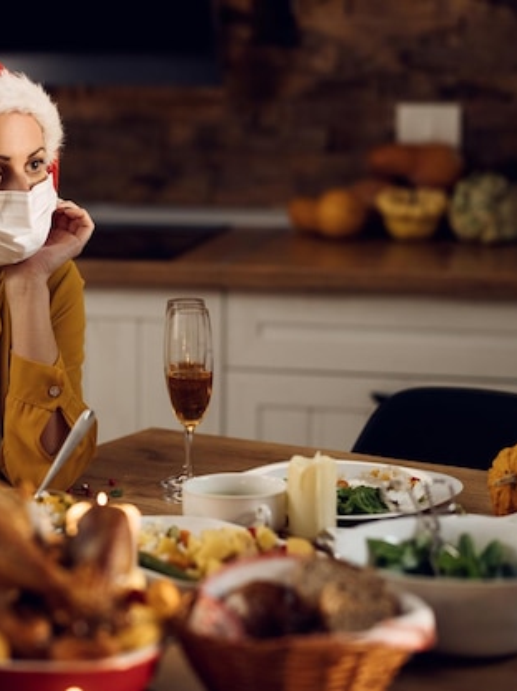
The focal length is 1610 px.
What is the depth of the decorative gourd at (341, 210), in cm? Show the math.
Edges: (316, 212), (366, 212)
Physical size ≈ 11.4 cm
Apparent size = 366 − 316 = 50 px
Depth = focal length × physical size / apparent size = 1610 × 11.4 / 50 = 367.1 cm
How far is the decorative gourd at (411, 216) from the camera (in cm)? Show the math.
Edges: (375, 205), (447, 205)
Physical size ≈ 16.1 cm
Apparent size = 447 − 375 = 72 px
Depth = focal length × physical size / apparent size = 1610 × 16.1 / 72 = 360.0 cm
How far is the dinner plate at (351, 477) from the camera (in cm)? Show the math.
Edges: (252, 472), (444, 474)
Physical size ≈ 24.0 cm
Apparent size = √((444 − 252)² + (474 − 472)²) = 192 px
Depth = focal length × physical size / apparent size = 1610 × 24.0 / 192 = 201.2 cm
